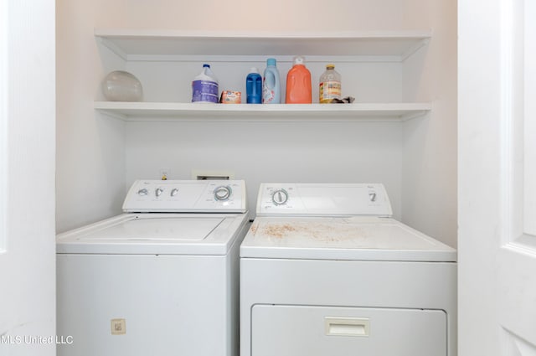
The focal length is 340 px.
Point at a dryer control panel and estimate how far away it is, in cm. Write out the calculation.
Position in the image: (322, 199)
Endpoints: (257, 199), (388, 199)
Size in the image = 388 - 257 = 131 px
Actual size ~ 63.2 cm
Distance from the camera = focal length * actual size / size in the image = 340 * 63.2 / 131 = 164.0 cm
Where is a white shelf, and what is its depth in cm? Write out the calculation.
Position in the image: (263, 111)
Endpoints: (95, 106), (426, 111)
Size in the image = sqrt((426 - 95)**2 + (111 - 106)**2) = 331 px
Actual size ~ 162.0 cm
Distance from the camera = focal length * actual size / size in the image = 340 * 162.0 / 331 = 166.4 cm
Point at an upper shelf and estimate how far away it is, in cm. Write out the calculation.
Position in the image: (263, 44)
Endpoints: (95, 34), (426, 42)
Size in the image = sqrt((426 - 95)**2 + (42 - 34)**2) = 331 px
Actual size ~ 162.1 cm
Distance from the camera = focal length * actual size / size in the image = 340 * 162.1 / 331 = 166.5 cm
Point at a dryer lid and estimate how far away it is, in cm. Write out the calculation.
Position in the image: (341, 239)
Endpoints: (245, 236), (455, 250)
Size in the image = sqrt((455 - 245)**2 + (250 - 236)**2) = 210 px
Actual size ~ 73.0 cm
Distance from the camera = focal length * actual size / size in the image = 340 * 73.0 / 210 = 118.2 cm
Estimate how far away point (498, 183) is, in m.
0.780
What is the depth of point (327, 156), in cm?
186.5
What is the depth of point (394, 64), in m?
1.830
